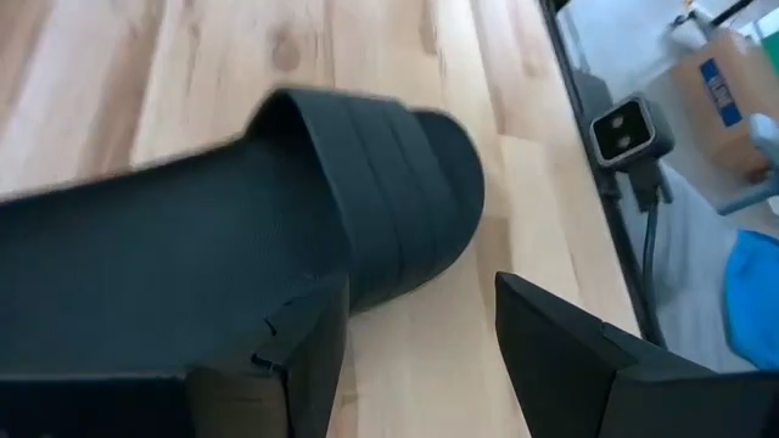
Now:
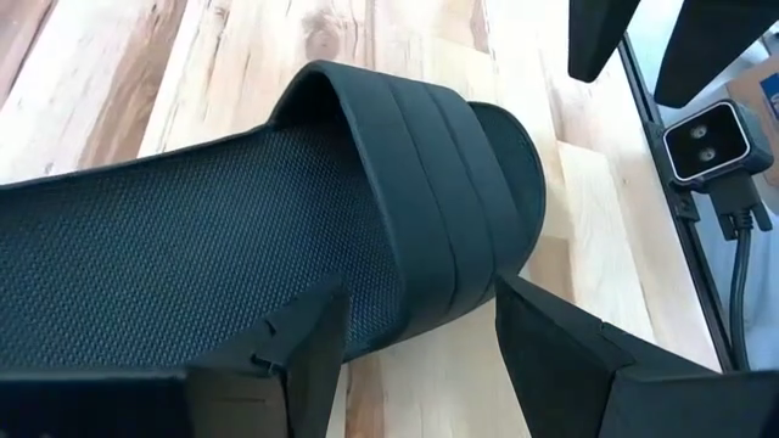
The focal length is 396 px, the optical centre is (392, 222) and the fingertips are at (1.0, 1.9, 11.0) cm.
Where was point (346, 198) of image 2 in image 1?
[313, 199]
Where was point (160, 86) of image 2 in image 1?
[144, 99]
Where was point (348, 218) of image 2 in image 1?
[317, 216]
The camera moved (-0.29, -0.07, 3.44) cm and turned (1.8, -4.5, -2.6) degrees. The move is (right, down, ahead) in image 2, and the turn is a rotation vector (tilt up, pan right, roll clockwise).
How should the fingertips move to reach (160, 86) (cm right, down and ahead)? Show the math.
In image 1: (144, 99)
Lens distortion: small
Corrected for the turn = (144, 99) rotated by (-1.8, 4.5, 2.6) degrees = (193, 108)
Shift in x = 193 - 160 = 33 px
Pixels from centre = 193 - 392 = -199 px
Depth = (focal length × move right - pixels from centre × move ahead) / shift = (396 × (-0.29) - (-199) × 3.44) / 33 = (-114.84 - (-684.56)) / 33 = 569.72 / 33 = 17.3 cm
Right of the camera ≈ -10.3 cm
Down from the camera ≈ -6.0 cm
Offset = (right, down, depth) - fingertips = (-10.3, -6.0, 17.3) - (1.0, 1.9, 11.0) = (-11.3, -7.9, 6.3) cm
Between the fingers? no
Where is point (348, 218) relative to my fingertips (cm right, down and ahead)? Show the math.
In image 1: (317, 216)
Lens distortion: small
Corrected for the turn = (317, 216) rotated by (-1.8, 4.5, 2.6) degrees = (349, 226)
Shift in y = 226 - 218 = 8 px, too small to triangulate
Estimated depth ≈ 15.8 cm
Right of the camera = (x - centre x) × depth / focal length = (348 - 392) × 15.8 / 396 = -1.8 cm
Down from the camera = (y - centre y) × depth / focal length = (218 - 222) × 15.8 / 396 = -0.2 cm
Offset = (right, down, depth) - fingertips = (-1.8, -0.2, 15.8) - (1.0, 1.9, 11.0) = (-2.8, -2.1, 4.8) cm
Between the fingers? no
